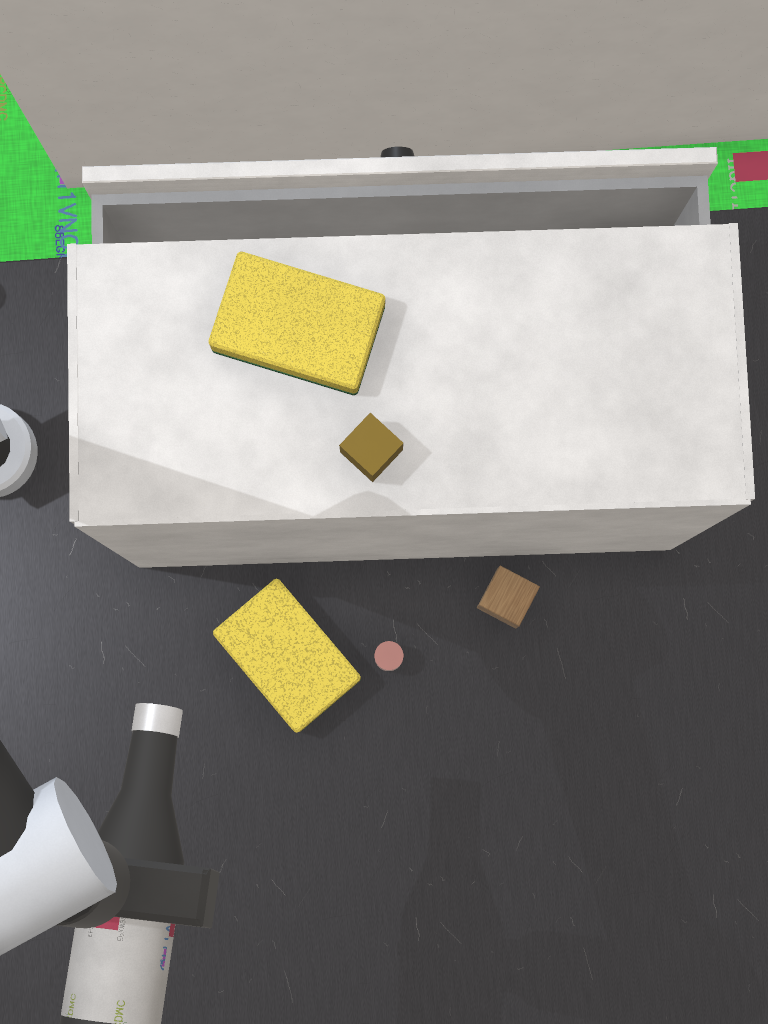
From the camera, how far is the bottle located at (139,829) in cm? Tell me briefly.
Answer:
It's about 99 cm away.
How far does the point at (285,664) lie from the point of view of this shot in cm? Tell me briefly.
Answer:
It's about 135 cm away.
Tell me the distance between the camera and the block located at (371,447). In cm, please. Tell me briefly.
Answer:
Estimated at 108 cm.
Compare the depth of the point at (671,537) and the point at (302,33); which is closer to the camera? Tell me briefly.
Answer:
The point at (671,537) is closer.
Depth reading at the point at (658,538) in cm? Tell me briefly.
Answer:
131 cm, roughly.
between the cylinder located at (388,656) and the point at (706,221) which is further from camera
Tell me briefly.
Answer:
The cylinder located at (388,656), by depth.
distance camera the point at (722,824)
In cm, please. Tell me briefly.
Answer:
Roughly 138 cm from the viewpoint.
